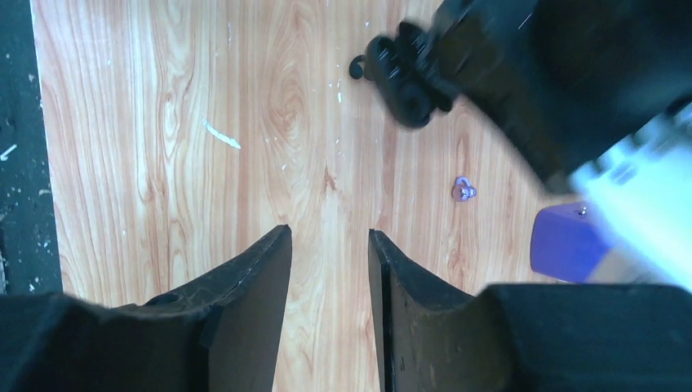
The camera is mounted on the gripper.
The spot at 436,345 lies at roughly 5 cm from the camera.
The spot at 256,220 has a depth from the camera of 30 cm.
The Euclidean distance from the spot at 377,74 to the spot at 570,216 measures 34 cm.
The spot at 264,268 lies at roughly 10 cm from the camera.
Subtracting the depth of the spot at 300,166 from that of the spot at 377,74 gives -7 cm.
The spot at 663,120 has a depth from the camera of 12 cm.
